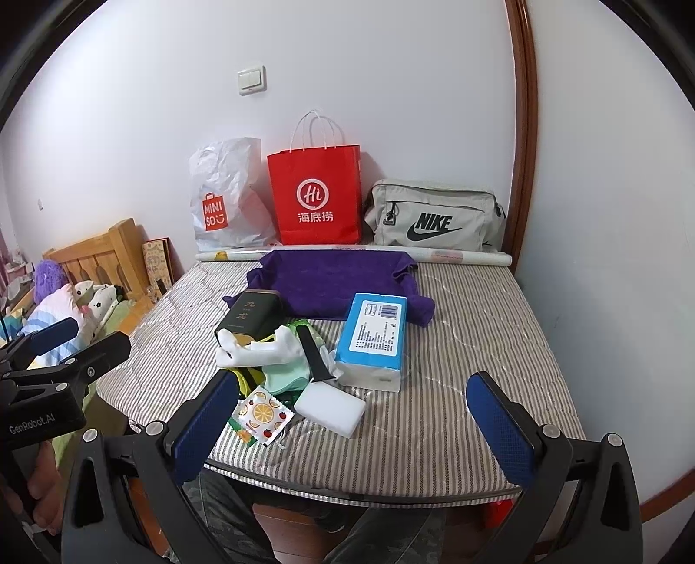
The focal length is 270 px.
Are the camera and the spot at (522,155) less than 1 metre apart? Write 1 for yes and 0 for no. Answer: 1
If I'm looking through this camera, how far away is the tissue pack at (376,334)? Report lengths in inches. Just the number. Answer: 15
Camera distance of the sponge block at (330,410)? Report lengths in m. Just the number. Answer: 0.31
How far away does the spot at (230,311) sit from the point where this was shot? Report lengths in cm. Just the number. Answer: 43
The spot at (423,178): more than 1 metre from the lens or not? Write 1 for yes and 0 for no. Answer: 0
